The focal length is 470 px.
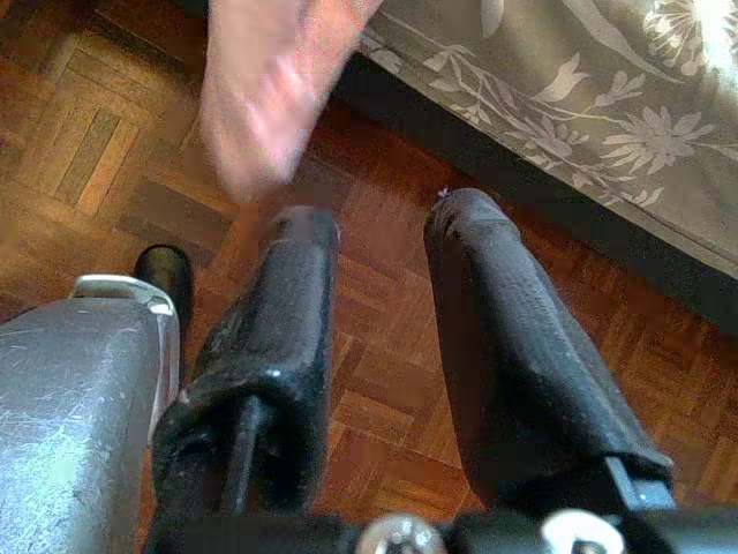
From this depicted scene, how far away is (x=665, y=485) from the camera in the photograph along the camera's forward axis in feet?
0.21

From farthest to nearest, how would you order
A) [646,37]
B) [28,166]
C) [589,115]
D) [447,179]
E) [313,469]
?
[447,179], [28,166], [589,115], [646,37], [313,469]

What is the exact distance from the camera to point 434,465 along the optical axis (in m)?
0.79

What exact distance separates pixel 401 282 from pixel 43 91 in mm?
547

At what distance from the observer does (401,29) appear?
1.310 ft

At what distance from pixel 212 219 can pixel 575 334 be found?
631 millimetres

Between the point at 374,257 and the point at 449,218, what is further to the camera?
the point at 374,257

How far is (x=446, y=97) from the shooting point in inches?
18.34

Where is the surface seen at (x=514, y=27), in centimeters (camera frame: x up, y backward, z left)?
(18.9, -35.2, -11.5)

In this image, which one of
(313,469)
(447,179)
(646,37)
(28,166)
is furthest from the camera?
(447,179)

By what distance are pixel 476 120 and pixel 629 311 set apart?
591 mm

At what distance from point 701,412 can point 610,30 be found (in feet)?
3.10

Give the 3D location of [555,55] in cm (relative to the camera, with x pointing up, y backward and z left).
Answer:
(17.3, -36.3, -15.1)

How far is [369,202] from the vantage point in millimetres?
703

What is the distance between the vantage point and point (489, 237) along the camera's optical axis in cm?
7.4

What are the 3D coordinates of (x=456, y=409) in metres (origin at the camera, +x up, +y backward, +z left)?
(-0.024, -0.080, -0.016)

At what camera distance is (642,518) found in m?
0.06

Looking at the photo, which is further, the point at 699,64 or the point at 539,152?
the point at 539,152

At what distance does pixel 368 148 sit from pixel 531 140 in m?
0.27

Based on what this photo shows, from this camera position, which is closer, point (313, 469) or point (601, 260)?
point (313, 469)

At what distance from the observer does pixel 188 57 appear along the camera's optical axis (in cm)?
61.3

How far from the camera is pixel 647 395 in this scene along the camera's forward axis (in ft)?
2.96

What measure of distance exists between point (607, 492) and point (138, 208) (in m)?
0.66
